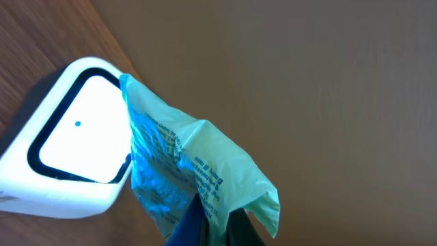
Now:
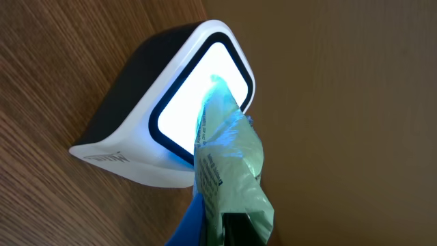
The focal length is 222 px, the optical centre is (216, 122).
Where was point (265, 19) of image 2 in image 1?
[169, 44]
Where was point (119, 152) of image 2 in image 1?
[3, 192]
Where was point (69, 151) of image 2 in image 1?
out of view
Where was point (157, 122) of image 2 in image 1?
[38, 157]
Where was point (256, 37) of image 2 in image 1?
[166, 60]
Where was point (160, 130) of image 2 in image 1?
[43, 163]
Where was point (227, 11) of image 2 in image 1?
[135, 41]
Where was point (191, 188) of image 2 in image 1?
[127, 211]
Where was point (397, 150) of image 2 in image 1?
[308, 139]
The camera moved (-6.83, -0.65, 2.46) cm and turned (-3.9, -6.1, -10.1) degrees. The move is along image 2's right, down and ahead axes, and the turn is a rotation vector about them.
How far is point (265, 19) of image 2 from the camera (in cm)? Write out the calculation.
In image 1: (169, 44)
Lens distortion: small
Without the rotation = (169, 44) rotated by (3.9, 6.1, 10.1) degrees = (208, 23)
Parallax in x = 208 - 265 = -57 px
Pixels from centre = 208 - 216 = -8 px
Depth = (focal length × move right - pixels from centre × move ahead) / parallax = (222 × (-6.83) - (-8) × 2.46) / (-57) = (-1516.26 - (-19.68)) / (-57) = -1496.58 / (-57) = 26.3 cm
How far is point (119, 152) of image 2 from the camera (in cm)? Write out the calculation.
In image 1: (3, 192)
Lens distortion: small
Without the rotation = (3, 192) rotated by (3.9, 6.1, 10.1) degrees = (40, 138)
Parallax in x = 40 - 119 = -79 px
Pixels from centre = 40 - 216 = -176 px
Depth = (focal length × move right - pixels from centre × move ahead) / parallax = (222 × (-6.83) - (-176) × 2.46) / (-79) = (-1516.26 - (-432.96)) / (-79) = -1083.3 / (-79) = 13.7 cm
